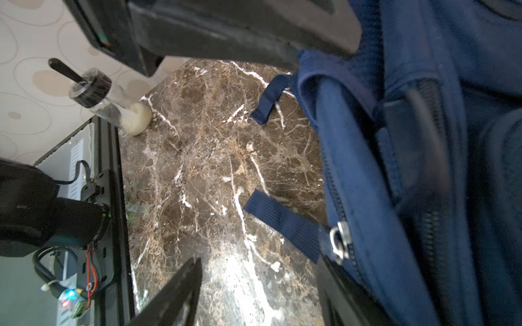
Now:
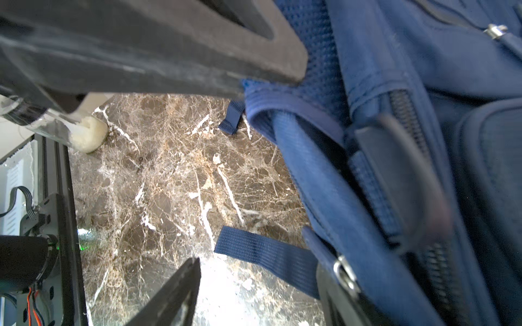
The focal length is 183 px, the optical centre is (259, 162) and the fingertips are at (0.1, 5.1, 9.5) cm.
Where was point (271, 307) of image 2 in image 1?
[298, 291]
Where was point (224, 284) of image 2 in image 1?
[254, 264]
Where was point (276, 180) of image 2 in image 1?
[308, 170]
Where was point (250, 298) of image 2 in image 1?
[277, 280]
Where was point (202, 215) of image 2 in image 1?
[234, 198]
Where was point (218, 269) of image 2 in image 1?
[247, 249]
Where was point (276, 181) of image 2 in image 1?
[308, 171]
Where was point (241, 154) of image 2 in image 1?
[274, 143]
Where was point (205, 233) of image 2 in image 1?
[236, 214]
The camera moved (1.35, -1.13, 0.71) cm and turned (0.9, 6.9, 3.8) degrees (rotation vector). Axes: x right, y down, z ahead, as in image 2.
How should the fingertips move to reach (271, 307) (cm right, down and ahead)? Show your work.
Same point in image 1: (298, 291)
Lens distortion: small
Without the rotation = (298, 291) rotated by (-0.9, -6.9, -3.8) degrees = (284, 290)
Shift in y = 290 - 307 = -17 px
Pixels from centre = 290 - 162 = 128 px
Depth = (focal length * move down - pixels from centre * move ahead) / shift = (183 * (-1.13) - 128 * 0.71) / (-17) = (-206.79 - 90.88) / (-17) = -297.67 / (-17) = 17.5 cm
Right of the camera: about 1.2 cm
Down from the camera: about 13.0 cm
From the fingertips = (right, down, depth) - fingertips = (1.2, 13.0, 17.5) - (0.1, 5.1, 9.5) = (1.1, 7.9, 8.0) cm
Between the fingers? no
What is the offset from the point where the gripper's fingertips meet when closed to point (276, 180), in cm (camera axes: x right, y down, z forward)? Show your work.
Same point in image 1: (308, 170)
Lens distortion: small
Without the rotation = (308, 170) rotated by (-0.9, -6.9, -3.8) degrees = (286, 170)
Shift in x = 286 - 276 = 10 px
Pixels from centre = 286 - 259 = 27 px
Depth = (focal length * move right - pixels from centre * move ahead) / shift = (183 * 1.35 - 27 * 0.71) / 10 = (247.05 - 19.17) / 10 = 227.88 / 10 = 22.8 cm
Right of the camera = (x - centre x) * depth / focal length = (276 - 259) * 22.8 / 183 = 2.1 cm
Down from the camera = (y - centre y) * depth / focal length = (180 - 162) * 22.8 / 183 = 2.2 cm
From the fingertips = (right, down, depth) - fingertips = (2.1, 2.2, 22.8) - (0.1, 5.1, 9.5) = (2.0, -2.9, 13.3) cm
Between the fingers? no
